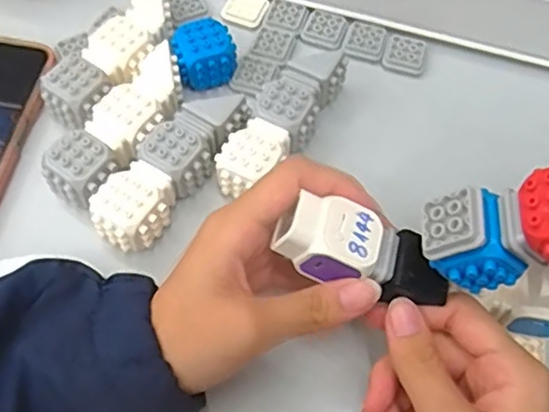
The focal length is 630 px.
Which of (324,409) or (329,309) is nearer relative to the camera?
(329,309)

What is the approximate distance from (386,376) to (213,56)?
21.4cm

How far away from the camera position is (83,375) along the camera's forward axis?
26.9cm

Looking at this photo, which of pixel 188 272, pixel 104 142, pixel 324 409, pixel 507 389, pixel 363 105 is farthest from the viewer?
pixel 363 105

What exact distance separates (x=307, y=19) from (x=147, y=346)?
0.851 feet

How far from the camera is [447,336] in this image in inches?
11.45

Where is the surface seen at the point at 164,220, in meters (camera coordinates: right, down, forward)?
(-0.061, 0.008, 0.351)

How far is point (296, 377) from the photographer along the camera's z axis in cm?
32.6

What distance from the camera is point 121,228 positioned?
0.329 meters

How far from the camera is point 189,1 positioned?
43.5 centimetres

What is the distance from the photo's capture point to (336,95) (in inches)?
16.14

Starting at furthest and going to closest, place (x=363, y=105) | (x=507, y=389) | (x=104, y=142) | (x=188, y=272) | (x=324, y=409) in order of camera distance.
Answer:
(x=363, y=105)
(x=104, y=142)
(x=324, y=409)
(x=188, y=272)
(x=507, y=389)

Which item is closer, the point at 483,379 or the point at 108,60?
the point at 483,379

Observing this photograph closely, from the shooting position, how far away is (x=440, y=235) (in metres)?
0.253

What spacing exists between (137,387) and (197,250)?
6.3 cm

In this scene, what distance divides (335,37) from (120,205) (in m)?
0.193

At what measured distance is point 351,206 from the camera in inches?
11.13

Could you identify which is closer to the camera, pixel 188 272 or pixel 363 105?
pixel 188 272

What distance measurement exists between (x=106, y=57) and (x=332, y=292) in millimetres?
208

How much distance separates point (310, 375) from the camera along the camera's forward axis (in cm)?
32.7

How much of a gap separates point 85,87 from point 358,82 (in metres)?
0.173

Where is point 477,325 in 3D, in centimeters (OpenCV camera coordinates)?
(8.9, 5.2, 27.3)

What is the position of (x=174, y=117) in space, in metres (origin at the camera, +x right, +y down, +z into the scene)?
(-0.058, -0.051, 0.364)
